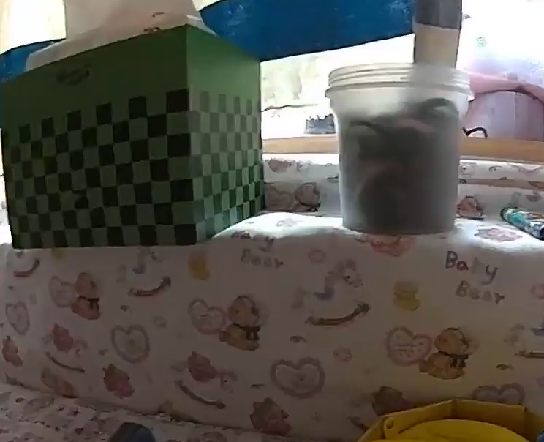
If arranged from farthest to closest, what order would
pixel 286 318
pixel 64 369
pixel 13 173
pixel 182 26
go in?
pixel 64 369 > pixel 13 173 > pixel 286 318 > pixel 182 26

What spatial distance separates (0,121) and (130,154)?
135mm

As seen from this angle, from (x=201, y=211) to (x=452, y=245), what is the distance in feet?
0.485

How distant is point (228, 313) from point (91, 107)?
0.534ft

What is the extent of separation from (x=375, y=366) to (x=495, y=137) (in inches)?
10.64

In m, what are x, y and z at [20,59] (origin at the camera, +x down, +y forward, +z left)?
(-0.141, 0.316, 0.213)

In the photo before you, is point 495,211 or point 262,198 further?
point 262,198

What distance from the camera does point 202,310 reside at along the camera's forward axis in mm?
293

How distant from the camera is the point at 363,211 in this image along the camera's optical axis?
10.79 inches

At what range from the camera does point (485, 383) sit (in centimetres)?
24.1

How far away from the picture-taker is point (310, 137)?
0.415 meters

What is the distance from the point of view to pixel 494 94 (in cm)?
39.6

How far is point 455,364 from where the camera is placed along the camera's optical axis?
0.808 ft

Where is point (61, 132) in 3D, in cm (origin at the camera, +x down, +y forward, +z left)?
(-6.4, 27.9, 14.4)

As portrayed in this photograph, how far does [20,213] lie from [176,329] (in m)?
0.152

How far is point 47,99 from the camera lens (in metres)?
0.278

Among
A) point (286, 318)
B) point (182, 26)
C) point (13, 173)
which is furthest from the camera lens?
point (13, 173)

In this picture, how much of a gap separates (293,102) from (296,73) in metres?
0.024

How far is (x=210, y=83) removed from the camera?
275 millimetres

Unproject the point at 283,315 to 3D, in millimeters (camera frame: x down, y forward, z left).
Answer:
(58, 276, -7)

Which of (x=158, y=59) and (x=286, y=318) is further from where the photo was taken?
(x=286, y=318)

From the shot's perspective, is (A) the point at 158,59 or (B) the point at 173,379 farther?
(B) the point at 173,379

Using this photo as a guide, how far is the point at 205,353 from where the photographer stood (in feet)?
0.980
